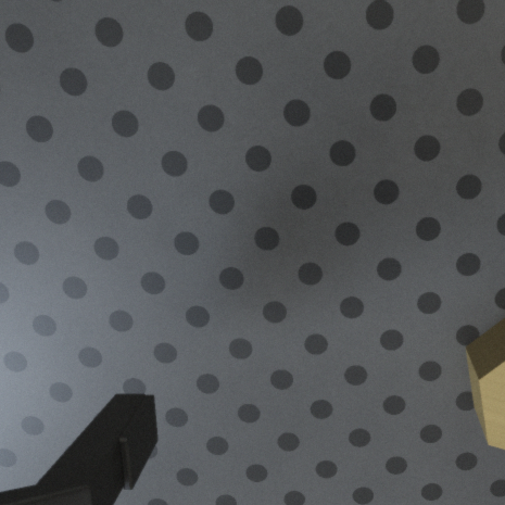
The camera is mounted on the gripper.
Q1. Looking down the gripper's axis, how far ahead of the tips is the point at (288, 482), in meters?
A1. 0.025 meters.

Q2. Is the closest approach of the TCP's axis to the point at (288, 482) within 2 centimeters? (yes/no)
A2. No.

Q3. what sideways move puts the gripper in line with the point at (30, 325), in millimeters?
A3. 74 millimeters to the left.

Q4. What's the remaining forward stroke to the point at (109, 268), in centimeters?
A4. 2.1 centimeters.

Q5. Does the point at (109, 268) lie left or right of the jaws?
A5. Left.

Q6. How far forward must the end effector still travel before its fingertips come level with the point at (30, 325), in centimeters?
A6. 2.1 centimeters.

